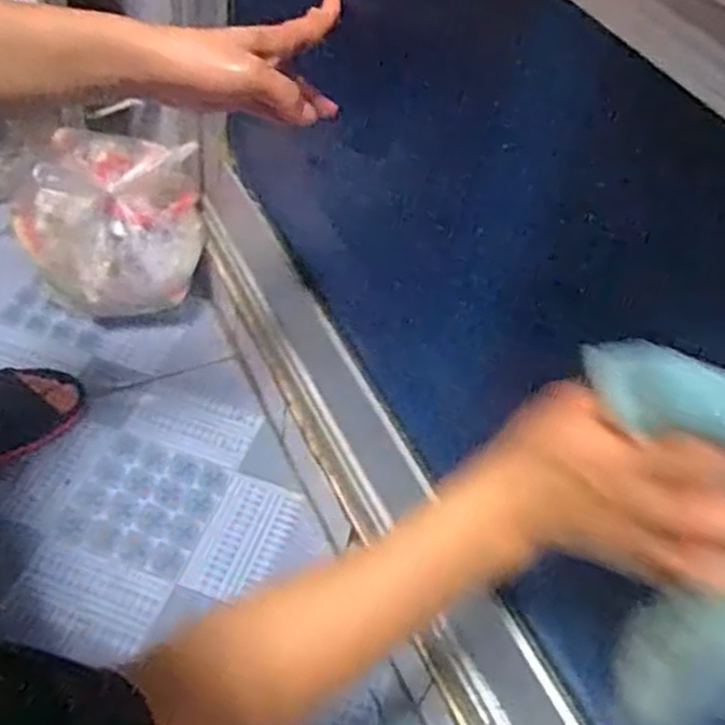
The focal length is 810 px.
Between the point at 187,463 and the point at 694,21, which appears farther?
the point at 187,463

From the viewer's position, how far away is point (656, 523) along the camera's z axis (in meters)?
0.352

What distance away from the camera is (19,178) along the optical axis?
0.978 meters

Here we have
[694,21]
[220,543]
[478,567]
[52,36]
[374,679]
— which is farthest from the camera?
[220,543]

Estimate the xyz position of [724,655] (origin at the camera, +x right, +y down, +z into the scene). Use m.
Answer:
(0.145, 0.118, 0.327)

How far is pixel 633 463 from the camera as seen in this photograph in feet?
1.173

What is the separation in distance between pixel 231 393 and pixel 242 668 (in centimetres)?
51.0

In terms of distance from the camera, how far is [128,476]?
2.614 ft

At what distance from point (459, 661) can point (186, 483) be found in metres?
0.330

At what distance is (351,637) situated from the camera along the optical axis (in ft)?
1.275

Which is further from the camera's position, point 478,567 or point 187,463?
point 187,463

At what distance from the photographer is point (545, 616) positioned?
1.689 ft

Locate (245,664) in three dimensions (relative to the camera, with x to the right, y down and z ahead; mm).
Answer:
(-56, 143, 386)

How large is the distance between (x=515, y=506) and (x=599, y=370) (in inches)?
3.09

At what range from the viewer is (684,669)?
13.80 inches

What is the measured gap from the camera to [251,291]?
850 millimetres

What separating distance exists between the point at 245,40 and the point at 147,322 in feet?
1.631

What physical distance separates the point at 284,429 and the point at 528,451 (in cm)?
47.6

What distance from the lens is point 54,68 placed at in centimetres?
46.1

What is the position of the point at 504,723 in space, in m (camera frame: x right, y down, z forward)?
(0.100, 0.255, 0.576)

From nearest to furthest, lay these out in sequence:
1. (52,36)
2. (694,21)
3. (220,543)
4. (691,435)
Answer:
(694,21)
(691,435)
(52,36)
(220,543)

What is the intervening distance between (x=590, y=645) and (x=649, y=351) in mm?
230

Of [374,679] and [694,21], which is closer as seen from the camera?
[694,21]
